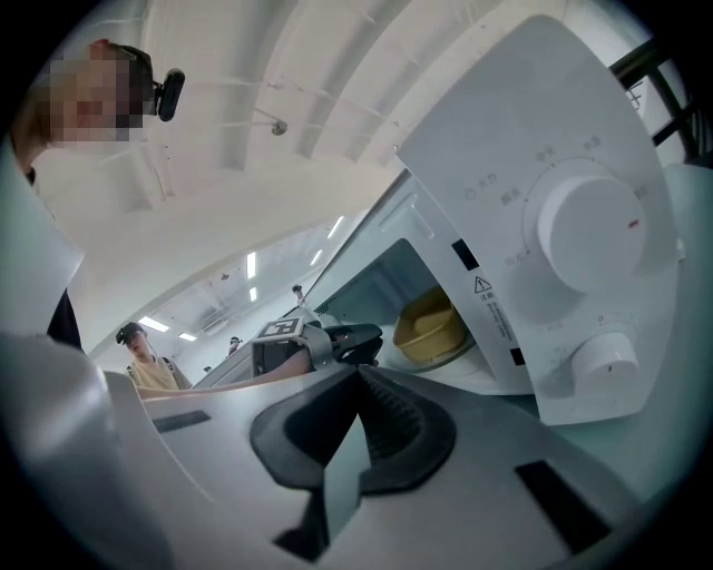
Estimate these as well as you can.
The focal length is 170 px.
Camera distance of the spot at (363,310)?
about 43 centimetres
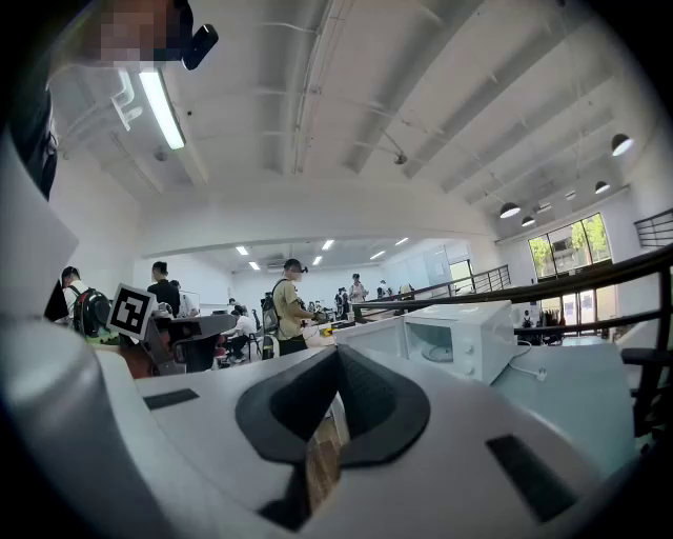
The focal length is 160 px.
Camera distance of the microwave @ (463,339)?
about 41 centimetres
